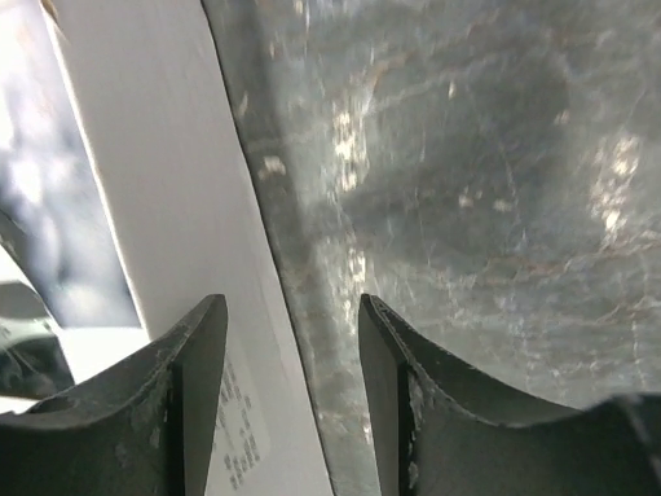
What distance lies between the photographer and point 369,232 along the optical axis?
0.17 meters

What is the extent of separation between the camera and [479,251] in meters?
0.16

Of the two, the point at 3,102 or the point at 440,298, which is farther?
the point at 440,298

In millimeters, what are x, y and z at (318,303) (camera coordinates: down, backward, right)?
(20, -187, -5)

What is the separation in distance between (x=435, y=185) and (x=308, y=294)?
62 millimetres

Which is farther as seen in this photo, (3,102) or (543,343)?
(543,343)

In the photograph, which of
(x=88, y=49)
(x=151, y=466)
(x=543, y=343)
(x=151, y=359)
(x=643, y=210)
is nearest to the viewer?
(x=151, y=466)

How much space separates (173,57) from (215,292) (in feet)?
0.23

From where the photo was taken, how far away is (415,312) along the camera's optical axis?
174 mm

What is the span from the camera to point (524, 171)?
14.7cm

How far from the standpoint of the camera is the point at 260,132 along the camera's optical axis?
0.561 feet

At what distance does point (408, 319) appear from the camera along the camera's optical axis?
0.577 ft

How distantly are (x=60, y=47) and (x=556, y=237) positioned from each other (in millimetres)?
141

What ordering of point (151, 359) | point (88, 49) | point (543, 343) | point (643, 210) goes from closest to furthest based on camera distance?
point (151, 359)
point (88, 49)
point (643, 210)
point (543, 343)

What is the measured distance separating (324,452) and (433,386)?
14.2 centimetres

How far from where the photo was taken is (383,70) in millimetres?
150

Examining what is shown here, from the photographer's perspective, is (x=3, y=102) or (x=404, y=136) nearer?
(x=3, y=102)

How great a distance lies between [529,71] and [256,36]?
0.08m

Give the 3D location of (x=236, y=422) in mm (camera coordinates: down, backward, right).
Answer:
(55, -159, -30)

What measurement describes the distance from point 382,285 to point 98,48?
0.11m

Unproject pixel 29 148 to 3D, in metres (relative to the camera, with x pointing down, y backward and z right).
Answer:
(-0.026, -0.125, -0.078)

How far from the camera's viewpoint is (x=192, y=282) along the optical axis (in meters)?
0.14

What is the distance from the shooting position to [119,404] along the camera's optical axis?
0.236 feet
